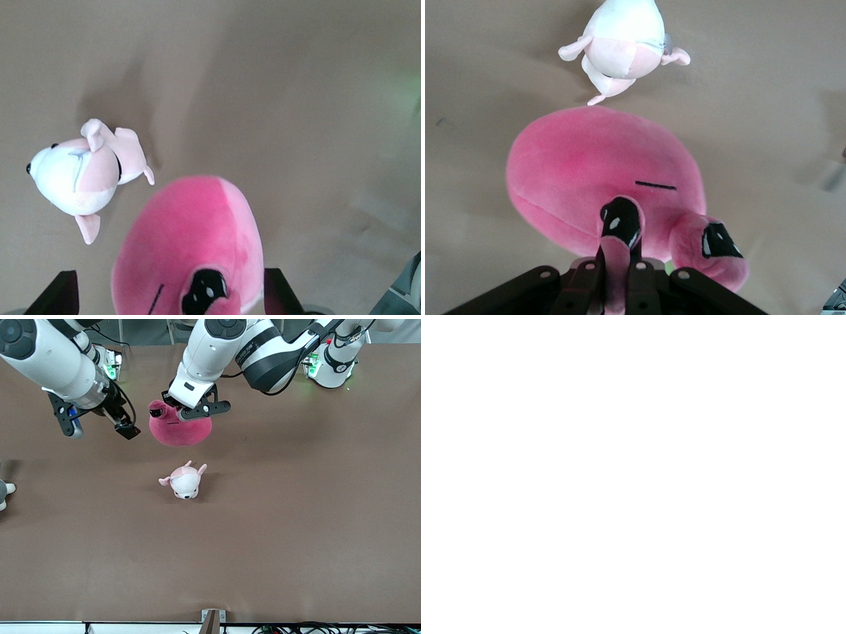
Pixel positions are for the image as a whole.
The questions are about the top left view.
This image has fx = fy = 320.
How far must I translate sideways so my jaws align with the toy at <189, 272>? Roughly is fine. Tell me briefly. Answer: About 1 centimetre right, I think.
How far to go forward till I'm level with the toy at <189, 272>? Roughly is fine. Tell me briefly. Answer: 5 centimetres more.
